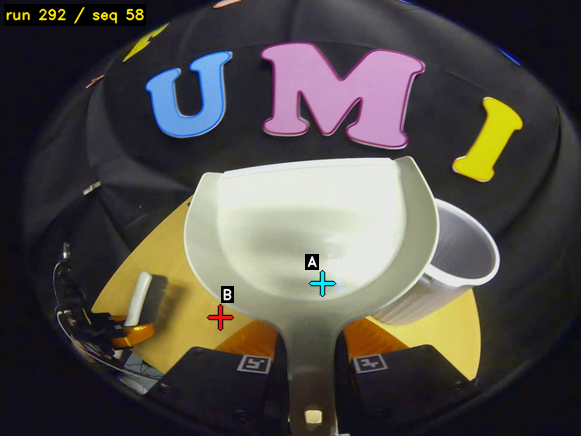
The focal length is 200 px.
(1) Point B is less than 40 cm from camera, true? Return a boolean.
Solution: True
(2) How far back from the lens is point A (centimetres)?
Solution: 13.9
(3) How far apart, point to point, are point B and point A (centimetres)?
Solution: 22.9
